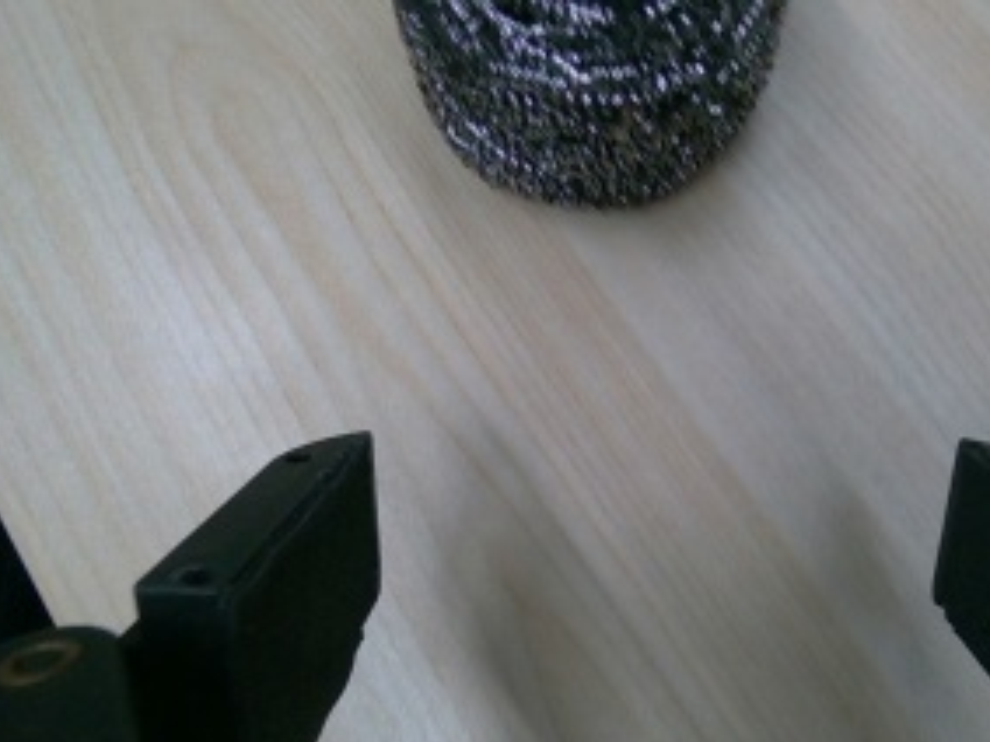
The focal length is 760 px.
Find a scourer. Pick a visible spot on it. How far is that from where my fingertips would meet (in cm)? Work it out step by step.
Where the fingertips would meet: at (643, 463), depth: about 11.2 cm
Scourer: at (592, 89), depth: about 9.8 cm
Ahead = object depth - fingertip depth = 9.8 - 11.2 = -1.4 cm
Right of the fingertips: about -0.8 cm
Down from the fingertips: about -4.9 cm
Total distance = sqrt(ahead^2 + right^2 + down^2) = sqrt((-1.4)^2 + (-0.8)^2 + (-4.9)^2) = 5.2 cm
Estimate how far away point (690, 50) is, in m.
0.098
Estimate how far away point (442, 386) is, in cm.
12.7
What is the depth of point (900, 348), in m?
0.121
